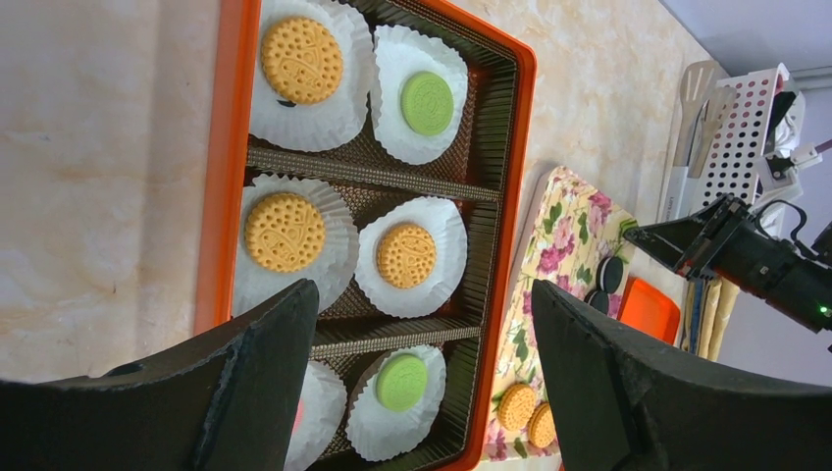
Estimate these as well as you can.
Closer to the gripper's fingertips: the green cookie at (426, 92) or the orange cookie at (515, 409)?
The green cookie.
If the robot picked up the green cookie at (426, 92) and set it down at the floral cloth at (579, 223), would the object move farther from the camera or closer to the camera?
Farther.
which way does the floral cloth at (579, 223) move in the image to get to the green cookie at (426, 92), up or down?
Up.
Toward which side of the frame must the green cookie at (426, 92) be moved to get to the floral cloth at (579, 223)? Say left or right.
Right.
